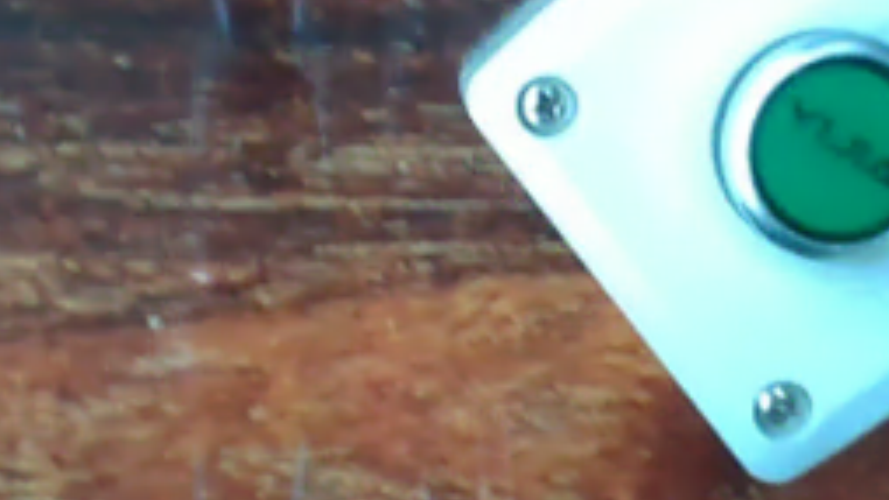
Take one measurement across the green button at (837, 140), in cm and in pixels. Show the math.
Physical size ≈ 2.3 cm
Endpoints: (801, 68), (883, 231)
Size in pixels = √((883 - 801)² + (231 - 68)²) = 182 px
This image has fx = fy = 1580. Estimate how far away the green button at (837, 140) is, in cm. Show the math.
Depth = focal length × physical size / size in pixels = 1580 × 2.3 / 182 = 20.0 cm
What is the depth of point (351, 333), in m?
0.28
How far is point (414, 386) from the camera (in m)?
0.28
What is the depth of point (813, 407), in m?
0.21
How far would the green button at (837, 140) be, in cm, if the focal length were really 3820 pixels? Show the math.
Depth = focal length × physical size / size in pixels = 3820 × 2.3 / 182 = 48.3 cm
